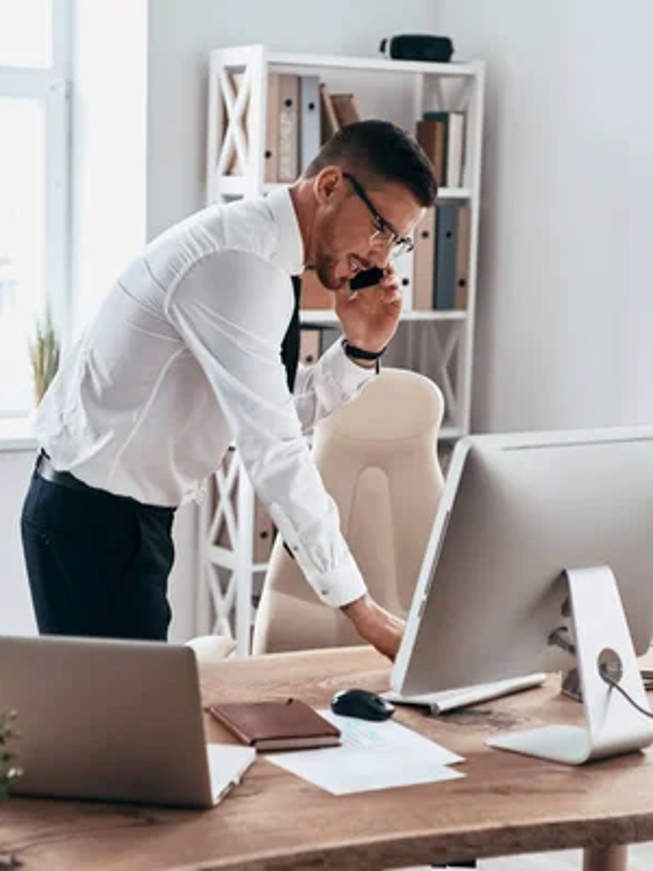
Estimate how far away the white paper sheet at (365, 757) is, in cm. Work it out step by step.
Edge pixels: (287, 753), (454, 779)
Actual size ≈ 20.7 cm
Apparent size = √((454 − 287)² + (779 − 753)²) = 169 px
Focal length ≈ 1660 px
Depth = focal length × actual size / apparent size = 1660 × 20.7 / 169 = 203.3 cm
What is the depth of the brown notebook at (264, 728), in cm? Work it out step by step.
Edge pixels: (205, 709), (339, 743)
Actual size ≈ 17.7 cm
Apparent size = √((339 − 205)² + (743 − 709)²) = 138 px
Depth = focal length × actual size / apparent size = 1660 × 17.7 / 138 = 212.9 cm
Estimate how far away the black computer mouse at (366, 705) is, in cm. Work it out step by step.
Edge pixels: (332, 700), (394, 710)
Actual size ≈ 8.4 cm
Apparent size = √((394 − 332)² + (710 − 700)²) = 63 px
Depth = focal length × actual size / apparent size = 1660 × 8.4 / 63 = 221.3 cm
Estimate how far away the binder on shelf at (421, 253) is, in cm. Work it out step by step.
Edge pixels: (428, 209), (425, 311)
Actual size ≈ 28.0 cm
Apparent size = √((428 − 425)² + (311 − 209)²) = 102 px
Depth = focal length × actual size / apparent size = 1660 × 28.0 / 102 = 455.7 cm
